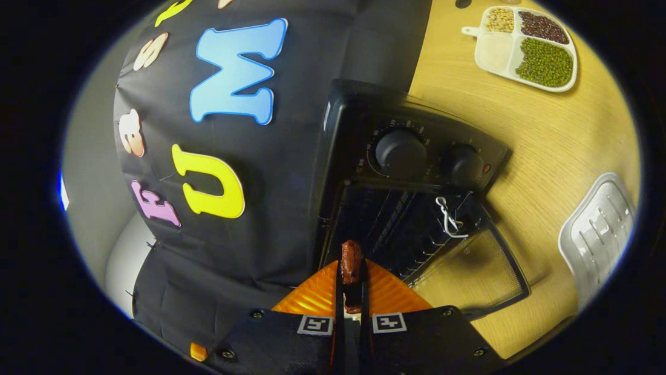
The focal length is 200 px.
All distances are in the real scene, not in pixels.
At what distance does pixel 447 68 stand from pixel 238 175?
637 millimetres

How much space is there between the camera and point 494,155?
137mm

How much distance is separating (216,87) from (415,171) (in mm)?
553

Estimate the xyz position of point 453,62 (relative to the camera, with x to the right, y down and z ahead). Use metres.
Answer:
(0.192, -0.231, 0.206)

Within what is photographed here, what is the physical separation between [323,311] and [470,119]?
286 mm

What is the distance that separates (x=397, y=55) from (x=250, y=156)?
49.7 cm

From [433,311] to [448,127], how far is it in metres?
0.14

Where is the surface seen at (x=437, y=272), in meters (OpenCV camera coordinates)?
(0.156, 0.150, 0.240)

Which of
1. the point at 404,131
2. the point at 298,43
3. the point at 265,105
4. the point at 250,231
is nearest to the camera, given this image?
the point at 404,131

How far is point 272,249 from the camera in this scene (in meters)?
0.74

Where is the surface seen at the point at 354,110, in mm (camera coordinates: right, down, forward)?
(13, -56, 115)

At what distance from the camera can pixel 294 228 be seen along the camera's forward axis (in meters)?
0.69

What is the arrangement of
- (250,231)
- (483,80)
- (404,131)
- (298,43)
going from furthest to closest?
1. (250,231)
2. (298,43)
3. (483,80)
4. (404,131)

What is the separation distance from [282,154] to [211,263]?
0.77m

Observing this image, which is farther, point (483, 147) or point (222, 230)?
point (222, 230)

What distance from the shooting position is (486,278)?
0.14 meters

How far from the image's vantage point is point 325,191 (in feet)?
0.52

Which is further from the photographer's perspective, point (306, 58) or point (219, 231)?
point (219, 231)

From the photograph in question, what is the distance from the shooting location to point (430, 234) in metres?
0.21

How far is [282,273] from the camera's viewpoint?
2.624ft

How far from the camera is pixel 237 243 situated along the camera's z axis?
0.74 meters

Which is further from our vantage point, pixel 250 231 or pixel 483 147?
pixel 250 231

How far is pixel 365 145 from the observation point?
131 millimetres
